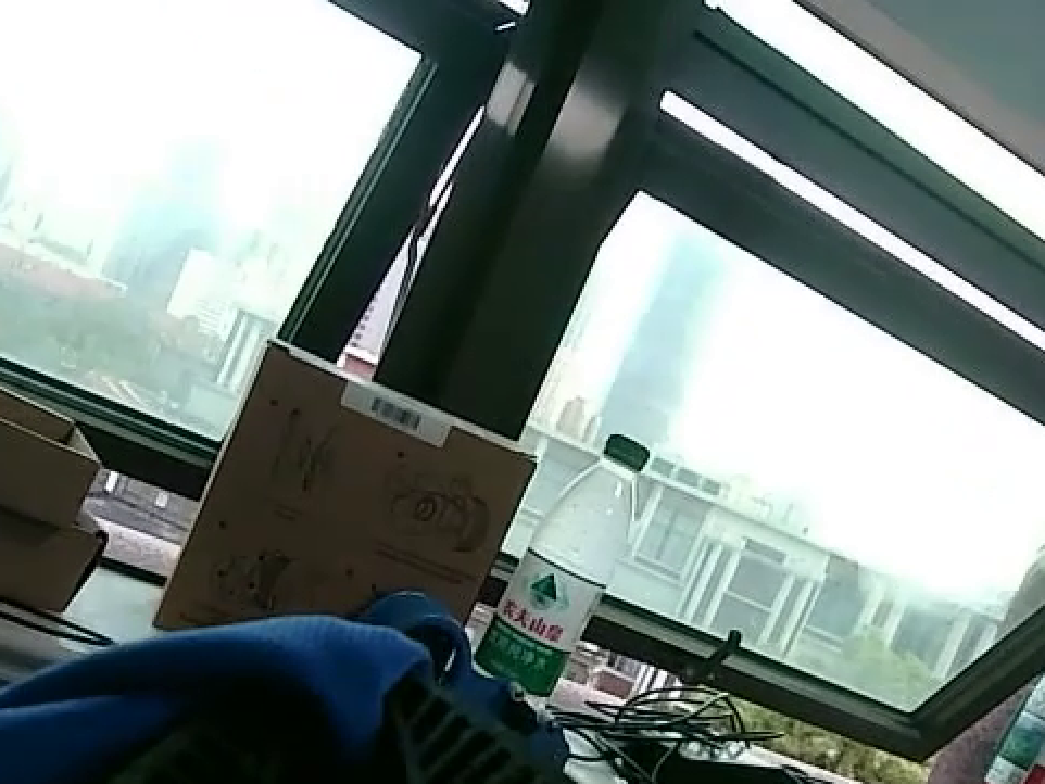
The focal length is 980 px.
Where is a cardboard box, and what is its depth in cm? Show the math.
Pixel: (344, 511)
Opposite edges: (209, 480), (477, 594)
Size in pixels = √((477 − 209)² + (594 − 480)²) = 291 px
Physical size ≈ 18.2 cm
Distance from the camera = focal length × physical size ÷ size in pixels = 980 × 18.2 ÷ 291 = 61.3 cm
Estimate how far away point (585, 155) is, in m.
0.64
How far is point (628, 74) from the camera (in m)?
0.63
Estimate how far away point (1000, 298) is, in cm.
78.6
